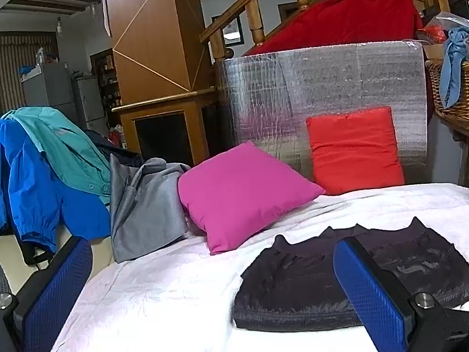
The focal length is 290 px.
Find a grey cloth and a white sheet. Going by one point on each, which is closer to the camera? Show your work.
Grey cloth: pixel (148, 218), depth ≈ 95.1 cm
White sheet: pixel (151, 329), depth ≈ 56.1 cm
Comparison: 56.1 < 95.1
Closer to the camera: white sheet
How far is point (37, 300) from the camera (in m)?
0.070
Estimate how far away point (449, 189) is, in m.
0.831
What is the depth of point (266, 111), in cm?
137.6
